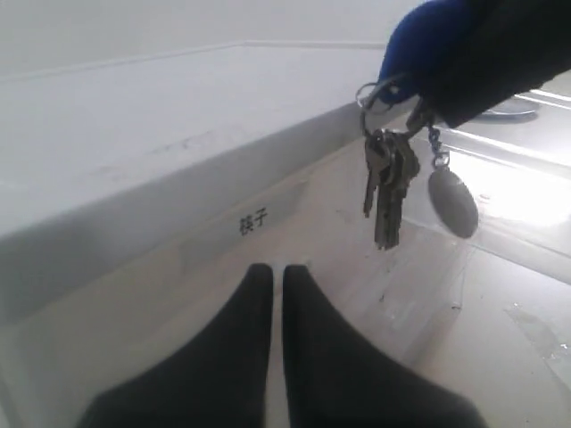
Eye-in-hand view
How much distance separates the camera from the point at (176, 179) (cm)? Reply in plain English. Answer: Measured from the camera, the point at (176, 179) is 10.2 cm away.
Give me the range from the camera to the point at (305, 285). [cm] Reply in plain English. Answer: Looking through the camera, the point at (305, 285) is about 9.8 cm away.
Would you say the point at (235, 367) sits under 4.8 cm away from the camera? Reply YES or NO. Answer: NO
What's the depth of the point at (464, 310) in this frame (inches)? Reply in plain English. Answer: Measured from the camera, the point at (464, 310) is 15.9 in away.
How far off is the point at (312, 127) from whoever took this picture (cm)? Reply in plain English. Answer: Along the camera's viewing axis, the point at (312, 127) is 14.4 cm out.
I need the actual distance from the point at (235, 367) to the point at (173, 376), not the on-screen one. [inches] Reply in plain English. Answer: The real-world distance between the point at (235, 367) and the point at (173, 376) is approximately 0.4 in.
